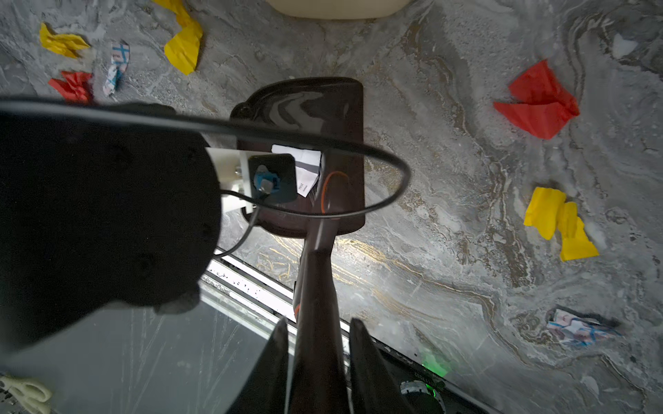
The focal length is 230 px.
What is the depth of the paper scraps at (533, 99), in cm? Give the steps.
Physical size ~ 6.5 cm
Opposite edges: (516, 79), (559, 131)
Size in pixels = sqrt((559 - 516)**2 + (131 - 79)**2) = 67 px
Distance = focal length * physical size / size in pixels = 230 * 6.5 / 67 = 22.3 cm
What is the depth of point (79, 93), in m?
0.326
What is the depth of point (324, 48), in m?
0.271
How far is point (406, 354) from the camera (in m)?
0.323
